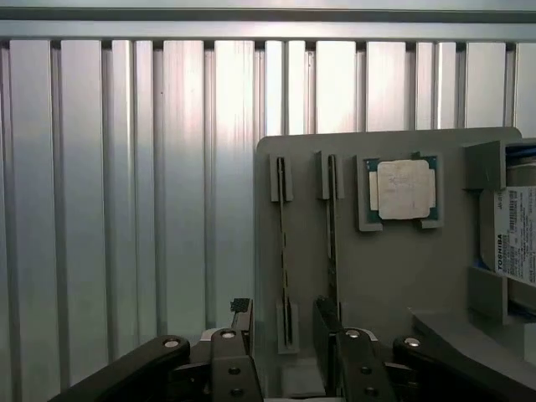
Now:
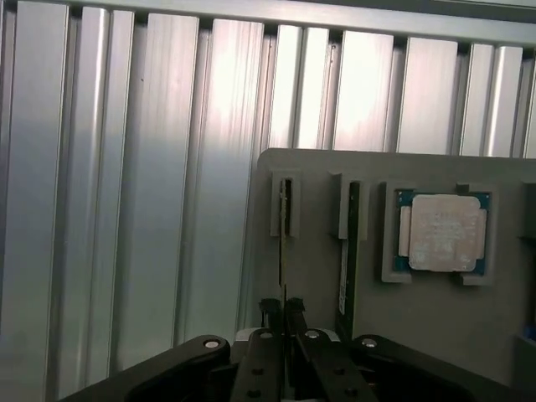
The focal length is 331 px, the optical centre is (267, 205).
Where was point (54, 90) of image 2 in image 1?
[95, 108]
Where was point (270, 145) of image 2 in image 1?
[266, 135]
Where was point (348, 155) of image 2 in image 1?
[326, 136]
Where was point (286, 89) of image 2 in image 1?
[275, 91]
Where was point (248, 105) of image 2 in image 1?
[247, 106]
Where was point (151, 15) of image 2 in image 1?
[165, 42]
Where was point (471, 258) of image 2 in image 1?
[426, 207]
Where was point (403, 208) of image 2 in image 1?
[371, 173]
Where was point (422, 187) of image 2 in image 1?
[384, 156]
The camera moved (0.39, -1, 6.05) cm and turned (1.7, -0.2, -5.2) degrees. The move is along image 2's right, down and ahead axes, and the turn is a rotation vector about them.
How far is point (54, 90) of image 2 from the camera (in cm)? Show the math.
In image 1: (95, 108)
Lens distortion: small
Without the rotation = (95, 108) rotated by (-1.7, 0.2, 5.2) degrees = (107, 104)
Parallax in x = 107 − 54 = 53 px
Pixels from centre = 107 − 267 = -160 px
Depth = (focal length × move right − pixels from centre × move ahead) ÷ parallax = (331 × 0.39 − (-160) × 6.05) ÷ 53 = (129.09 − (-968)) ÷ 53 = 1097.09 ÷ 53 = 20.7 cm
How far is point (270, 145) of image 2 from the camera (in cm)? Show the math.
In image 1: (266, 135)
Lens distortion: small
Without the rotation = (266, 135) rotated by (-1.7, 0.2, 5.2) degrees = (273, 145)
Parallax in x = 273 − 270 = 3 px, too small to triangulate
Estimated depth ≈ 20.1 cm
